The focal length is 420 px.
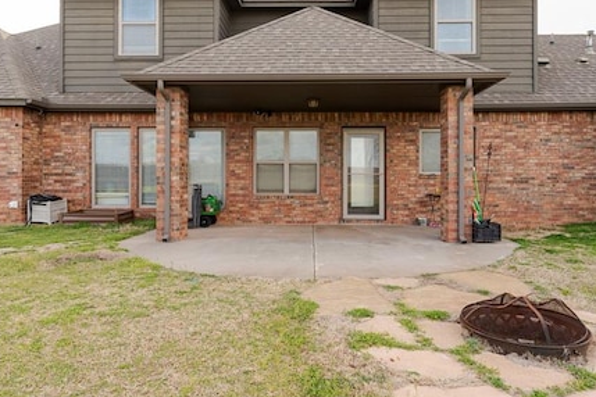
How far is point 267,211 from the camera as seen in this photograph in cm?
1008

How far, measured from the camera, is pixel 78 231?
8.66 m

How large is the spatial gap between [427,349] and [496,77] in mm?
5279

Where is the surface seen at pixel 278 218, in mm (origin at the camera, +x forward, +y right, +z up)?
(10064, -455, -475)

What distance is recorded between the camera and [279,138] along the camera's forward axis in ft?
33.1

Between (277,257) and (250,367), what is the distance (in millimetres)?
3356

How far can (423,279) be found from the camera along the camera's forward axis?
4.97 m

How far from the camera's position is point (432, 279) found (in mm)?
4977

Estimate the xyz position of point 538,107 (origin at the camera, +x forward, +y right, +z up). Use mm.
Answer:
(9410, 5599, 2121)

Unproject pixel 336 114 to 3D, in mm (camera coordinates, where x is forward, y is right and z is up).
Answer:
(9888, 944, 2024)

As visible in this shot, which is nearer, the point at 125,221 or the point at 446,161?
the point at 446,161

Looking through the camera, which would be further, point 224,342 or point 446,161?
point 446,161

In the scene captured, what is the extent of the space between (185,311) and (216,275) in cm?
127

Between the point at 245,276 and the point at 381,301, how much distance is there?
5.77ft

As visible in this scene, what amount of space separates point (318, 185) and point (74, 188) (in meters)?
5.94

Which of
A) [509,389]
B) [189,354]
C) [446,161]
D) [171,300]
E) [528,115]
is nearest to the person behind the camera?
[509,389]

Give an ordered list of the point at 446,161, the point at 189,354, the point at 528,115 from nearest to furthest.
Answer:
the point at 189,354, the point at 446,161, the point at 528,115

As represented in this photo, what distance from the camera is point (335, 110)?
9800mm

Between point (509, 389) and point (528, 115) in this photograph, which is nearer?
point (509, 389)

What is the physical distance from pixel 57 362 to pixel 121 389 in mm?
681

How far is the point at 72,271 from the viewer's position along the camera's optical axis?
5.41m

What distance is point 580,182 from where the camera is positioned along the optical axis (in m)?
9.54

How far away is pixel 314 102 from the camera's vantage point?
8.72 m
